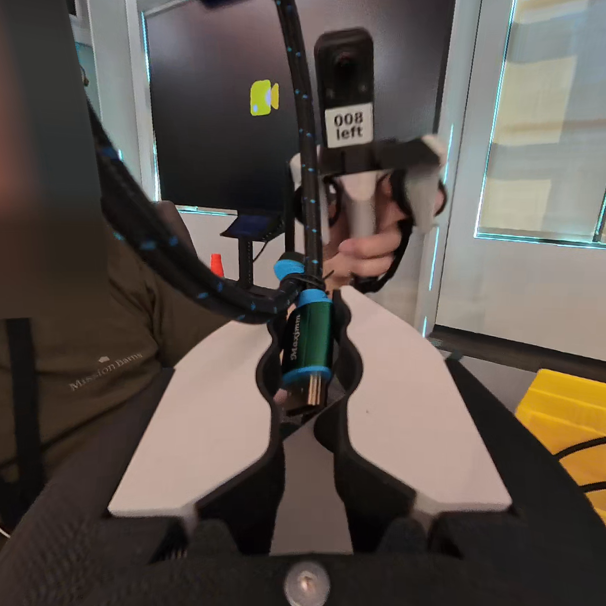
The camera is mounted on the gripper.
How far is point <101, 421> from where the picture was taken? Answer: Somewhere near 14.4 inches.
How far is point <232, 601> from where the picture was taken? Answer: Somewhere near 1.9 inches.
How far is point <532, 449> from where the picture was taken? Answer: Somewhere near 2.8 inches.
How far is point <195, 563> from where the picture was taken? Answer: Somewhere near 2.0 inches.
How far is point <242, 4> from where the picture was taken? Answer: Somewhere near 70.5 inches.
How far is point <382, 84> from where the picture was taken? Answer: Somewhere near 55.0 inches.
